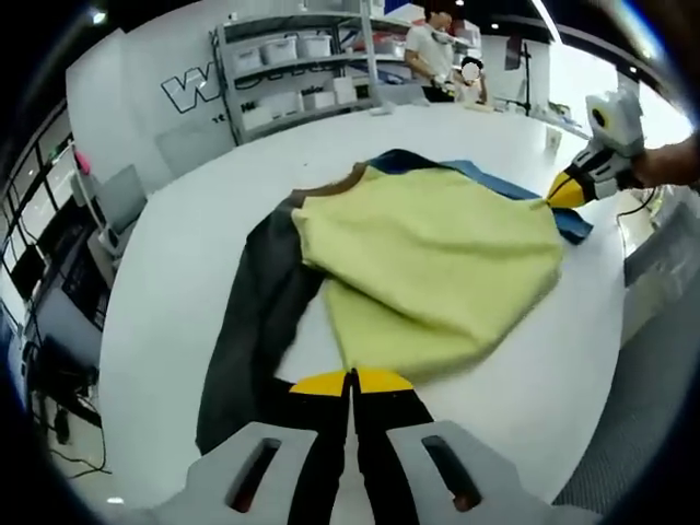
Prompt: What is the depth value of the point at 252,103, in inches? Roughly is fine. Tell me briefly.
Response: The distance between the lens and the point at 252,103 is 76 in.

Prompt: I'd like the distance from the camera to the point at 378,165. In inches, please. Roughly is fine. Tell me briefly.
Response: Relative to the camera, the point at 378,165 sits at a depth of 14 in.

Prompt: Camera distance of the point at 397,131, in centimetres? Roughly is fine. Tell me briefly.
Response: The range from the camera to the point at 397,131 is 61 cm.

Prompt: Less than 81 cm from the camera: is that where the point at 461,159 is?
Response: Yes.

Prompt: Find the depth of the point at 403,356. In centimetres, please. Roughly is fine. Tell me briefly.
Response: From the lens, the point at 403,356 is about 14 cm away.

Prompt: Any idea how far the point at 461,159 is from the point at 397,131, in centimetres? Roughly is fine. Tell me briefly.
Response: The distance of the point at 461,159 from the point at 397,131 is about 28 cm.

